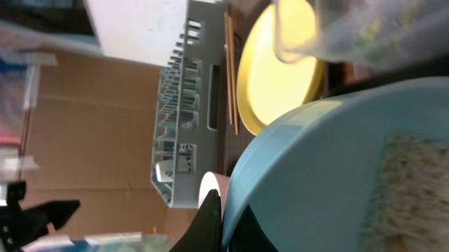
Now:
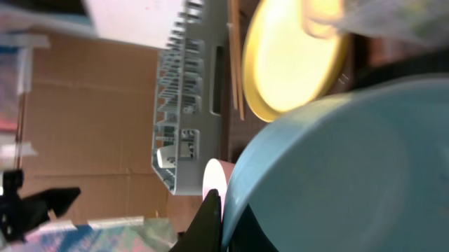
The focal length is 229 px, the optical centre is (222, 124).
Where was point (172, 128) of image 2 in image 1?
[172, 143]
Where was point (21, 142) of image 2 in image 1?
[24, 156]
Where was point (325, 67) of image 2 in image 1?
[307, 86]
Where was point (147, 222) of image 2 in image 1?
[145, 238]
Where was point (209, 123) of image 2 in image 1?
[206, 138]
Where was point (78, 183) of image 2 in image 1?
[79, 197]
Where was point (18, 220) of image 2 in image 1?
[19, 230]
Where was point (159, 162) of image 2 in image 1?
[158, 176]
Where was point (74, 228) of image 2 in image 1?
[71, 243]
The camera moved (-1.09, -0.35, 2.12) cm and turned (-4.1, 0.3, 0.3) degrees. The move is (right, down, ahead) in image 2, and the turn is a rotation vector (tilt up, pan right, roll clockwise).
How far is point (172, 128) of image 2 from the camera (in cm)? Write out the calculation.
Match in image 1: (172, 143)
Lens distortion: small
Without the rotation = (172, 143) rotated by (4.1, -0.3, -0.3) degrees = (171, 127)
Parallax in x = 171 − 172 = -1 px, too small to triangulate
Depth by eye ≈ 91.0 cm
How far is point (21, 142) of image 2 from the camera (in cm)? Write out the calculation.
Match in image 1: (24, 156)
Lens distortion: small
Without the rotation = (24, 156) rotated by (4.1, -0.3, -0.3) degrees = (24, 141)
Parallax in x = 24 − 21 = 3 px, too small to triangulate
Depth by eye ≈ 89.5 cm
